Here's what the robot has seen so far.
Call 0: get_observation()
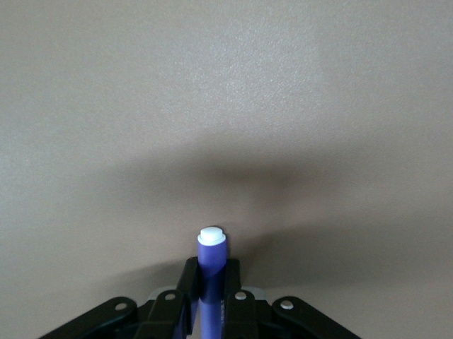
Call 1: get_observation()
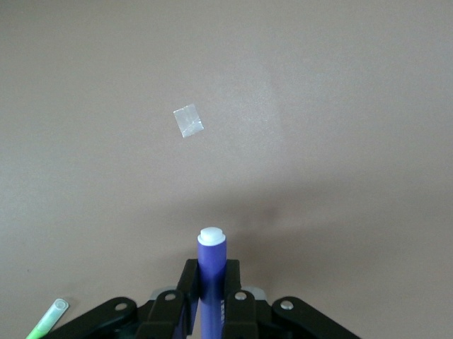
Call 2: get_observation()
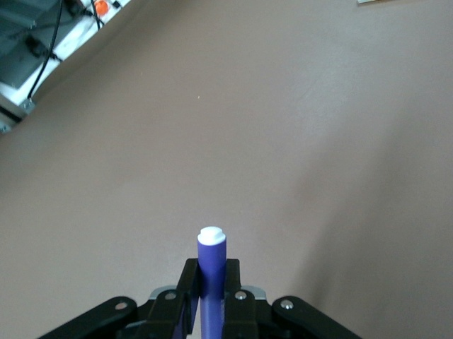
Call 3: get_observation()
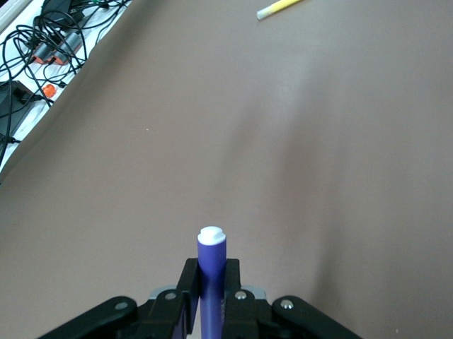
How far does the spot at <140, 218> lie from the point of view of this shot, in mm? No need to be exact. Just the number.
422
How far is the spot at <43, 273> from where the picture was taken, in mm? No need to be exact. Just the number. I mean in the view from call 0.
158
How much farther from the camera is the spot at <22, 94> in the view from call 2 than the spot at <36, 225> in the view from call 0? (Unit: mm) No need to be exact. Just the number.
391
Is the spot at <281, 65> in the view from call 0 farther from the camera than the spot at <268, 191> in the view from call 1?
No
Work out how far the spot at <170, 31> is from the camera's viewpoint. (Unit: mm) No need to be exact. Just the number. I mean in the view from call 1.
279
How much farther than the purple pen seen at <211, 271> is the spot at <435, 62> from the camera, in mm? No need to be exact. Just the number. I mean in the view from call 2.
288
